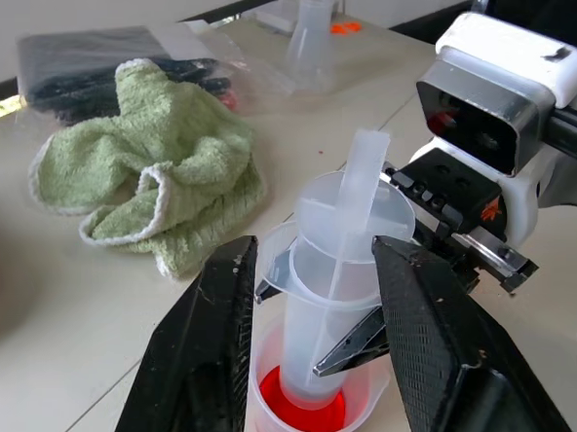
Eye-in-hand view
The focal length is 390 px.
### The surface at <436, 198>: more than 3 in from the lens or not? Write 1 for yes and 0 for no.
1

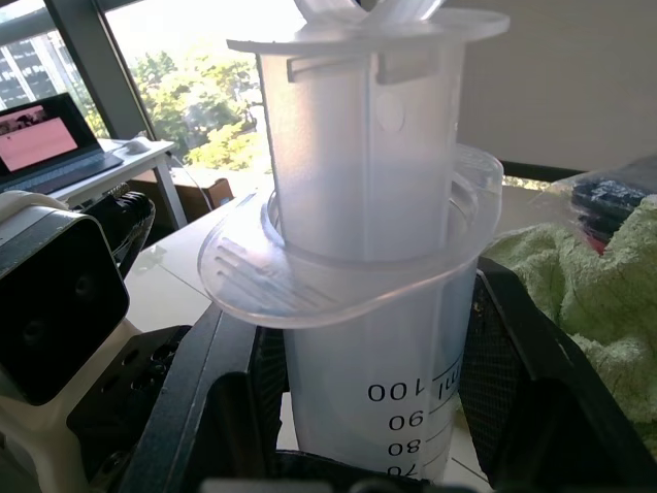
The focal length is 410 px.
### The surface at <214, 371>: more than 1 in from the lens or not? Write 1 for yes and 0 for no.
1

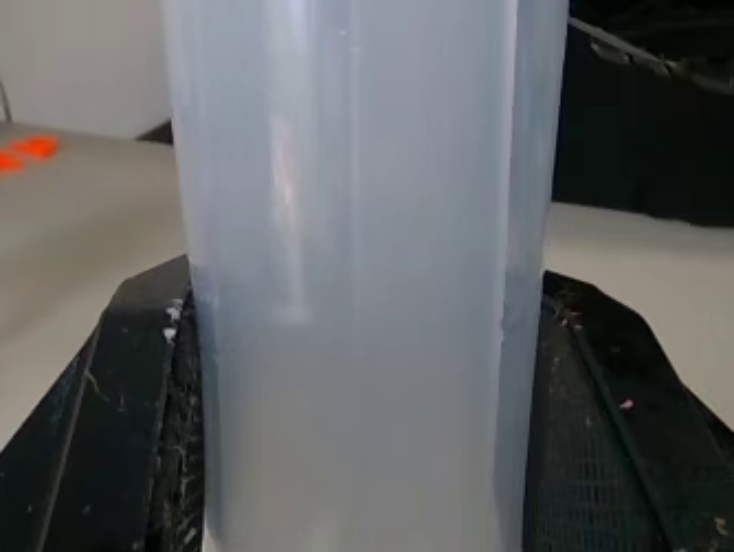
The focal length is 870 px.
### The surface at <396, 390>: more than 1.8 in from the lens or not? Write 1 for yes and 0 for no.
1

